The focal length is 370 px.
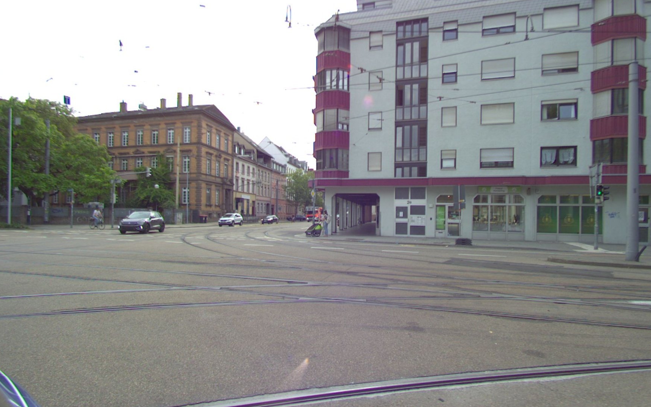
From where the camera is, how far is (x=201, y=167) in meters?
52.4

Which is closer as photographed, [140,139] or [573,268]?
[573,268]

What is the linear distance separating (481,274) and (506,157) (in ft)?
55.8

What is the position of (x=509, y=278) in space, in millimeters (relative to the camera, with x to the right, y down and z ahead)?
(4342, 1725, 8957)

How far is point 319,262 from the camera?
36.5ft

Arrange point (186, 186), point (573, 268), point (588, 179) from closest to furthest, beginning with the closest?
point (573, 268), point (588, 179), point (186, 186)

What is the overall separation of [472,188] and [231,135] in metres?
47.0

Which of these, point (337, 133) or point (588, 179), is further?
point (337, 133)

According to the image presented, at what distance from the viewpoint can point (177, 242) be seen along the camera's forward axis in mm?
16968

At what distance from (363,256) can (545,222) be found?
15.9 m

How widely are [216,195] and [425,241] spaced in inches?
1680

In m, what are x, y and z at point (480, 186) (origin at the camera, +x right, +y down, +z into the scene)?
(9.85, -1.01, 24.15)

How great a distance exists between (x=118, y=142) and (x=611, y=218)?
59.7 metres

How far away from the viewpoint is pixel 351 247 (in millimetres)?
16647

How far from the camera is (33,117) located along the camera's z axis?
33413 millimetres

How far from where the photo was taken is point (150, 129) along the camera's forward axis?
5468 centimetres

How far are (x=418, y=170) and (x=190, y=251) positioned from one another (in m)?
16.8

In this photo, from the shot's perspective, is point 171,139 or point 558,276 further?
point 171,139

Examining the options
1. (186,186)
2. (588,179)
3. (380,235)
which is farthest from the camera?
(186,186)

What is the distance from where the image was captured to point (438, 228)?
2513 cm

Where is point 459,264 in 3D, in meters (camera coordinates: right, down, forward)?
(4.10, 1.81, 11.55)

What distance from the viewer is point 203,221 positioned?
51640mm

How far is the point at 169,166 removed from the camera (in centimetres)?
5379
